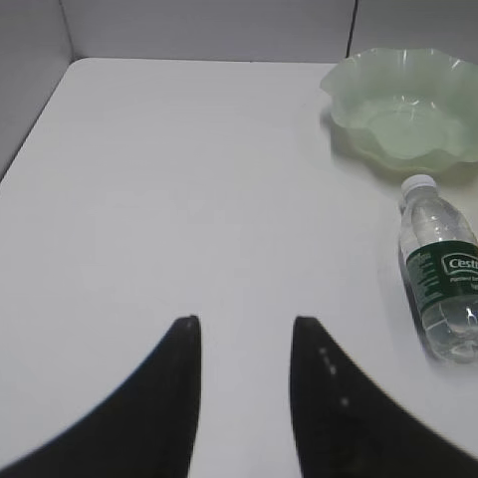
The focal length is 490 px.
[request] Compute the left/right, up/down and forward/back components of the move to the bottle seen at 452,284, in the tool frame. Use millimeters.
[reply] right 156; down 97; forward 223
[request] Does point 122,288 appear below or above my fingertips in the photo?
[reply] above
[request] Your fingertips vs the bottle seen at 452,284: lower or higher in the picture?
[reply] lower
